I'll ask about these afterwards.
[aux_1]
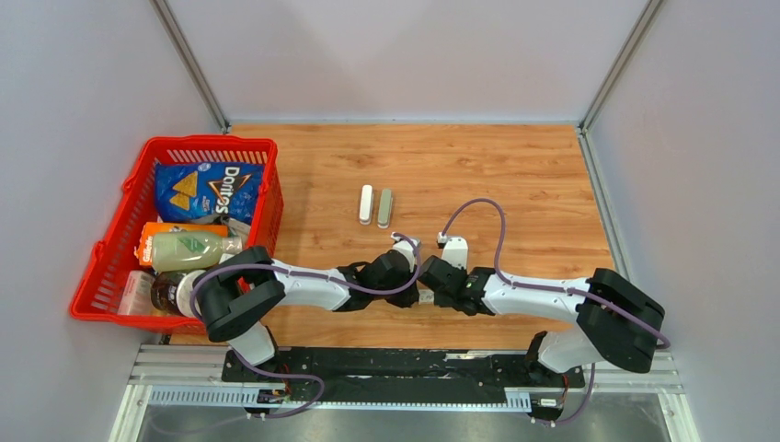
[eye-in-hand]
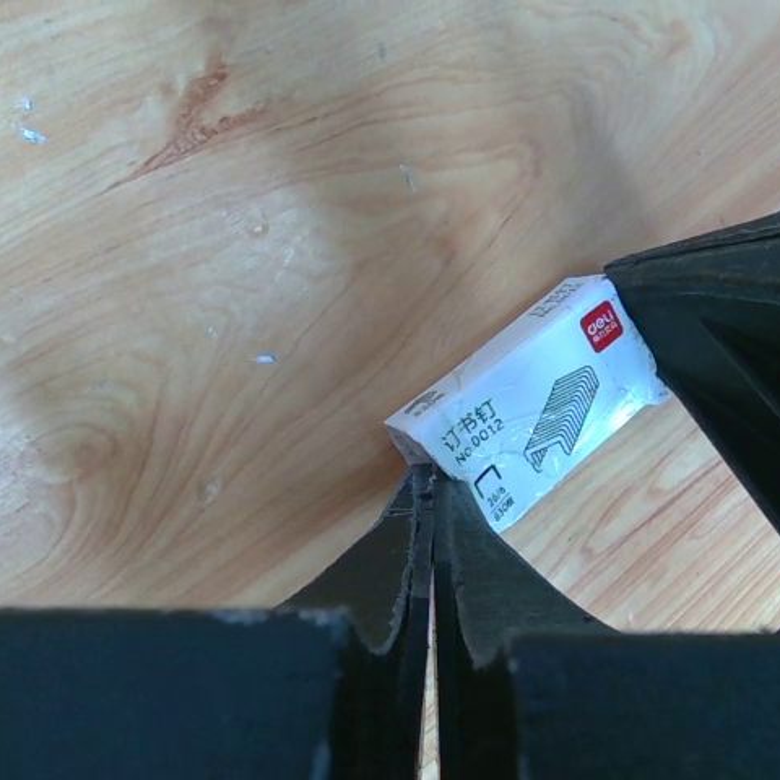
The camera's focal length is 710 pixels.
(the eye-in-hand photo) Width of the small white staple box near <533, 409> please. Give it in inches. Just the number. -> 1.3
